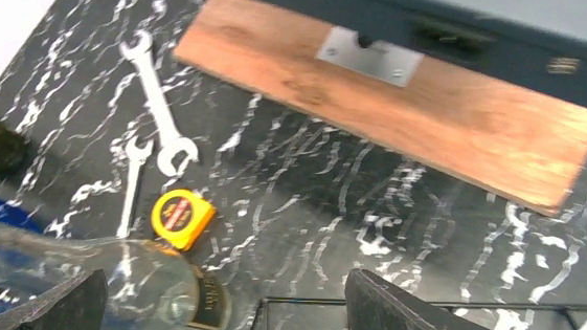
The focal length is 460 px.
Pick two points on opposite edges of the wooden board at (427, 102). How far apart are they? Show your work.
True span ≈ 43.7 cm
Edge pixels: (202, 8), (582, 167)
Span in pixels = √((582 - 202)² + (167 - 8)²) = 412 px
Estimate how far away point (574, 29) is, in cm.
14.0
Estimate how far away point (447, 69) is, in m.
0.45
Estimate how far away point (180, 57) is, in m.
0.56
